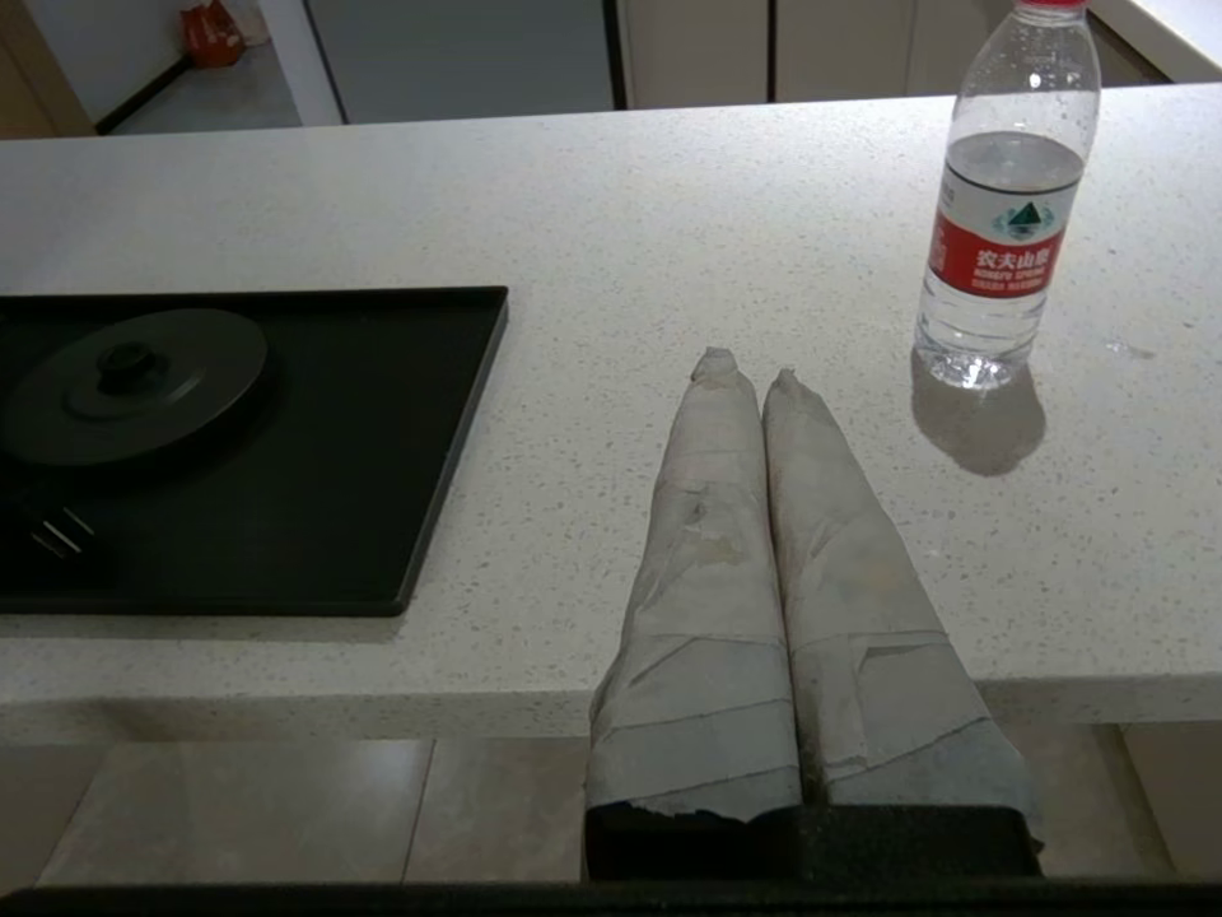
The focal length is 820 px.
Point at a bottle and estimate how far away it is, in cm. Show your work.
Location: (1026, 99)
Edge pixels: (943, 175), (1071, 204)
Span in the image = sqrt((1071 - 943)^2 + (204 - 175)^2) = 131 px
True span ≈ 5.7 cm
Distance = focal length * true span / span in the image = 820 * 5.7 / 131 = 35.7 cm
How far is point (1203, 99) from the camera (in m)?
0.659
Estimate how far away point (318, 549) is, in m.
0.379
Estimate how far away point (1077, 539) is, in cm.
36.4
